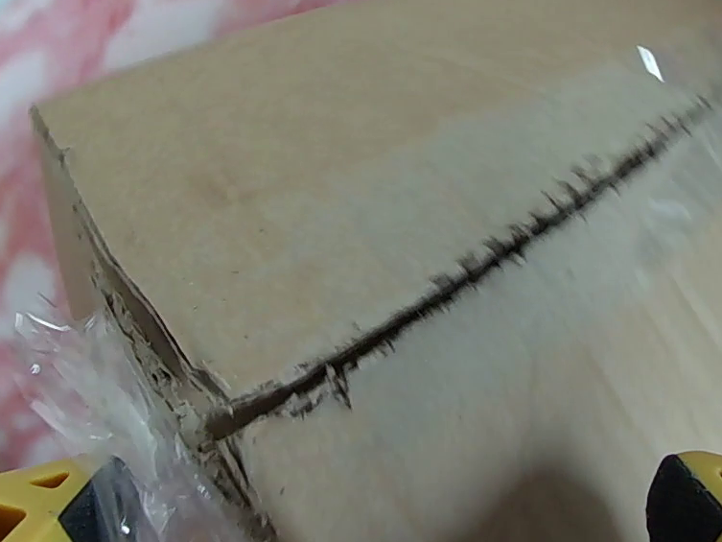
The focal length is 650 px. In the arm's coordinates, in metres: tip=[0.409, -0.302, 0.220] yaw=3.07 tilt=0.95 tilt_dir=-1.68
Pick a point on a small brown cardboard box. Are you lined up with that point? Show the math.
Small brown cardboard box: at (443, 255)
Where the gripper would land if it went straight down: (357, 476)
Error right in the image: about 0.016 m
Error up in the image: about 0.039 m
Image right, in the arm's axes = (cos(yaw), sin(yaw)) = (cos(3.07), sin(3.07)) = (-0.997, 0.072)
Image up, in the arm's axes = (-sin(yaw), cos(yaw)) = (-0.072, -0.997)
Move = error right * image right + error up * image up = 0.016 * (-0.997, 0.072) + 0.039 * (-0.072, -0.997) = (-0.019, -0.038) m
Goal = tip + move = (0.409, -0.302) + (-0.019, -0.038) = (0.390, -0.340) m
Distance to move = sqrt((-0.019)^2 + (-0.038)^2) = 0.042 m
Lined up (within 0.02 m)? 0.042 >= 0.02, so no
